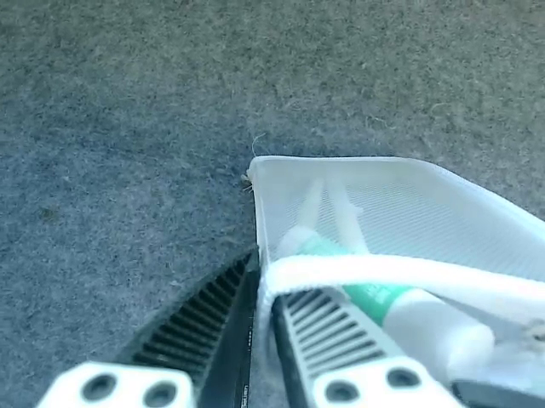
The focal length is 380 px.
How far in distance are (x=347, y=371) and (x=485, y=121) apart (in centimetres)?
29.5

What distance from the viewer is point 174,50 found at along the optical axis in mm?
306

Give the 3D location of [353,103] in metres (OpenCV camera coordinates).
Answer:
(0.065, -0.078, 0.305)

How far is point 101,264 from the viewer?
0.273 m

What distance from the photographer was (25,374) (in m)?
0.258

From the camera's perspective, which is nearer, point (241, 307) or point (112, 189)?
point (241, 307)

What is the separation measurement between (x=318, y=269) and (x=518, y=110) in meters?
0.288

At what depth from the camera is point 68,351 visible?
26.2cm

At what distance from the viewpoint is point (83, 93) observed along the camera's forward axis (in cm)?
29.5

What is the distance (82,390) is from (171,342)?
0.072ft

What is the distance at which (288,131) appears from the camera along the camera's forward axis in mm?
298

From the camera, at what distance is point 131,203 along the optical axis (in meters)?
0.282

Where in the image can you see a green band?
(375, 297)

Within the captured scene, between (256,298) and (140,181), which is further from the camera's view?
(140,181)

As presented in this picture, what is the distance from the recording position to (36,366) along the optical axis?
259 mm

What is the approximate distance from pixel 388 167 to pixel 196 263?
0.513ft

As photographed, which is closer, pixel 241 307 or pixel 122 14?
pixel 241 307

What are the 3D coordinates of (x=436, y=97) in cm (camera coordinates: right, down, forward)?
(13.2, -8.4, 31.0)

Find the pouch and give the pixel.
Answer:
(409,205)
